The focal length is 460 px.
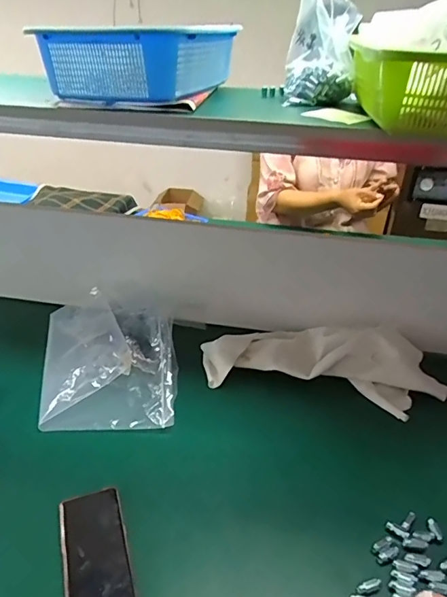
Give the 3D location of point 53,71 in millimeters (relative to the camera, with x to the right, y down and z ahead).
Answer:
(-235, -313, 631)

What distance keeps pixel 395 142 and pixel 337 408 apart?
1.453 ft

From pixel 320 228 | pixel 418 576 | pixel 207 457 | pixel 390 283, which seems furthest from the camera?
pixel 320 228

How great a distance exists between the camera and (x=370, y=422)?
30.49 inches

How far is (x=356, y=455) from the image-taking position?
2.446ft

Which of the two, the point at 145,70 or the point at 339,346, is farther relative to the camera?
the point at 339,346

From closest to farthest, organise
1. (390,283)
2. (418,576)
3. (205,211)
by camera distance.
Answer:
(418,576) → (390,283) → (205,211)

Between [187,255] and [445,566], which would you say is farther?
[187,255]

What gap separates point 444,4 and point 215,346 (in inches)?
23.60

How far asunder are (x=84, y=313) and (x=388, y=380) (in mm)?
600

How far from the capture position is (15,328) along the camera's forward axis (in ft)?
3.069

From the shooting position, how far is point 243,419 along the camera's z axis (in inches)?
31.46

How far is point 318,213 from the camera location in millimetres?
1407

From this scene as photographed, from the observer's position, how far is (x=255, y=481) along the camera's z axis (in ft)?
2.597

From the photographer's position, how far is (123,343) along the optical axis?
0.816m

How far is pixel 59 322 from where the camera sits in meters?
0.922

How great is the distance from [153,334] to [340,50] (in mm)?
554

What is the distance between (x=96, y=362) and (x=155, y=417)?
0.143 meters

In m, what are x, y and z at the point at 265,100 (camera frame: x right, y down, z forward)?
(0.071, -0.336, 0.779)

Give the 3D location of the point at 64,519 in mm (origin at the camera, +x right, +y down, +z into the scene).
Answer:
(-203, 282, 585)

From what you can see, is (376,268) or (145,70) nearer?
(145,70)

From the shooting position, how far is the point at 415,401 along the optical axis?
2.633 ft

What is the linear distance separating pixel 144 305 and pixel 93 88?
0.402m
